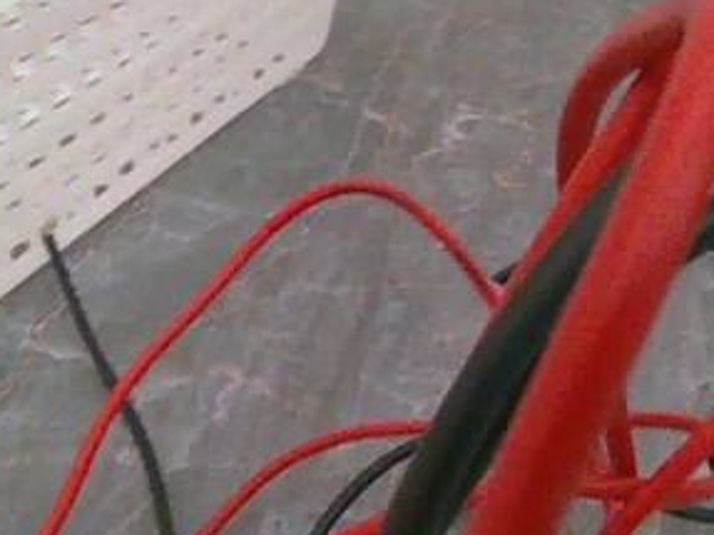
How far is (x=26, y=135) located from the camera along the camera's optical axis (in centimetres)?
23.6

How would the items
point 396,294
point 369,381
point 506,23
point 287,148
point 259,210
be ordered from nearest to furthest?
point 369,381 < point 396,294 < point 259,210 < point 287,148 < point 506,23

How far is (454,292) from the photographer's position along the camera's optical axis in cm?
27.1

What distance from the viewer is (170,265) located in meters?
0.288

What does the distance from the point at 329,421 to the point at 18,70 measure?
10.9cm

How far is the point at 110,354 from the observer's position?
26.2 centimetres

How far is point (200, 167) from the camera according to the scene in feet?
1.058

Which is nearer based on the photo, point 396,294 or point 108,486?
point 108,486

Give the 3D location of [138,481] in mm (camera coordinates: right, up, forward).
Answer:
(-52, -51, 230)

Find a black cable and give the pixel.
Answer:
(466, 449)

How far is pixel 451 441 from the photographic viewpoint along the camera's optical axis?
6.0 centimetres

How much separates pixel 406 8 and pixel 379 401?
0.672 feet

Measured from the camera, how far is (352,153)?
12.72 inches

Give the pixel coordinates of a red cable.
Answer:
(633,272)

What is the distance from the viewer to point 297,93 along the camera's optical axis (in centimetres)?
35.3

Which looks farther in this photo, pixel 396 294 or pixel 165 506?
pixel 396 294

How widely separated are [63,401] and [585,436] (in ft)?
0.735

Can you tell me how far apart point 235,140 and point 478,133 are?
8.2 centimetres

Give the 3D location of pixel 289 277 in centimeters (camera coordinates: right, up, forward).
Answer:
(-1.9, -0.3, 28.0)
